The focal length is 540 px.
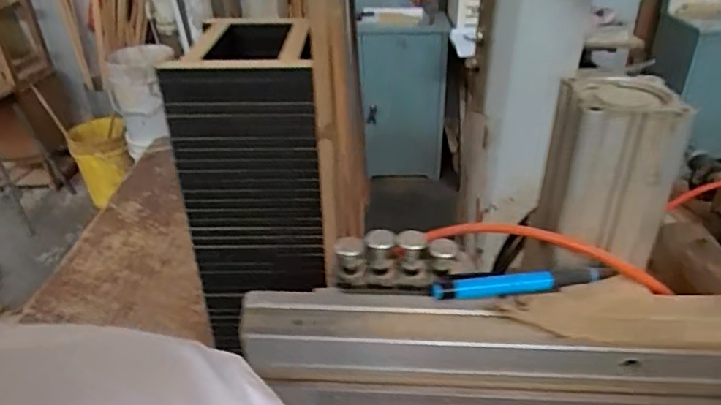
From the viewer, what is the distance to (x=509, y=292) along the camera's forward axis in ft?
1.19

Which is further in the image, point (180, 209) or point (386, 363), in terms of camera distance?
point (180, 209)

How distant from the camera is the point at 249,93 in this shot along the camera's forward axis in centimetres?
65.6

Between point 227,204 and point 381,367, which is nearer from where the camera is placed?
point 381,367

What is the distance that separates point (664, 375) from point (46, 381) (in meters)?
0.35

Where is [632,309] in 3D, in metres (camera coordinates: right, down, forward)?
(0.176, 0.069, 0.350)

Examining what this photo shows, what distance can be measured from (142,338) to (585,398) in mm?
292

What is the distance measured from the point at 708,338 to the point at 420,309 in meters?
0.18

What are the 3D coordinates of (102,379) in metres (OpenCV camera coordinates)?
(-0.094, 0.065, 0.197)

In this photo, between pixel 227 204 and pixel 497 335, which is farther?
pixel 227 204

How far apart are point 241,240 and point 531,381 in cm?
51.1

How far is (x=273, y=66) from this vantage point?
636mm

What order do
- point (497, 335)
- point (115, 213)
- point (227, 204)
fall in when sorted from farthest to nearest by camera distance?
point (115, 213) > point (227, 204) > point (497, 335)

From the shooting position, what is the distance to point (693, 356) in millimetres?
337

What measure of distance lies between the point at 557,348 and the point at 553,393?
1.75 inches

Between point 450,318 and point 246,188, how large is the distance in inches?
17.91

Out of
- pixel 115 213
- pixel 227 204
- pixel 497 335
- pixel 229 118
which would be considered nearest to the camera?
pixel 497 335

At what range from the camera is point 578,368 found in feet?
1.15

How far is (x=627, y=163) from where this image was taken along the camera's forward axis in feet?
1.08

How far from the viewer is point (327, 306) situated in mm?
361

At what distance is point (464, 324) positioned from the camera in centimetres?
35.0

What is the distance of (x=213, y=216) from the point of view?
751 mm

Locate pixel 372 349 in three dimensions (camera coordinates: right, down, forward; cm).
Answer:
(0.8, 9.6, 35.4)
